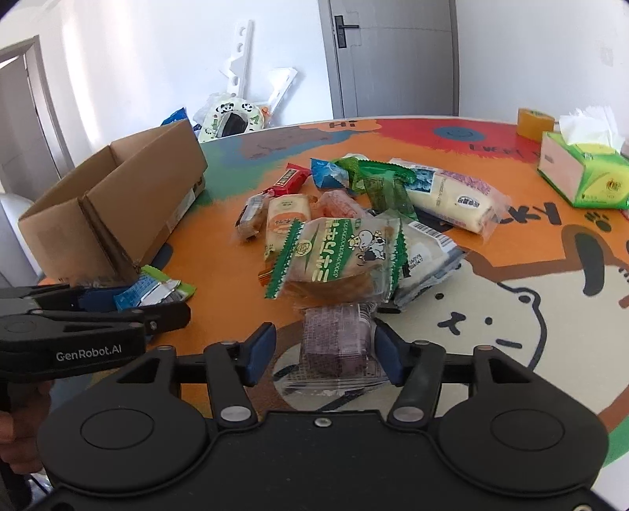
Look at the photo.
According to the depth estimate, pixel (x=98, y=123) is 69.1 inches from the camera.
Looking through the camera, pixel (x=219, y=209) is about 12.3 inches away.
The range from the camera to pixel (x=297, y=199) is 9.8 inches.
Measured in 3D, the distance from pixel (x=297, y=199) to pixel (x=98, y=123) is 105.2 inches.
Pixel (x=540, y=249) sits 7.8 inches from the camera.
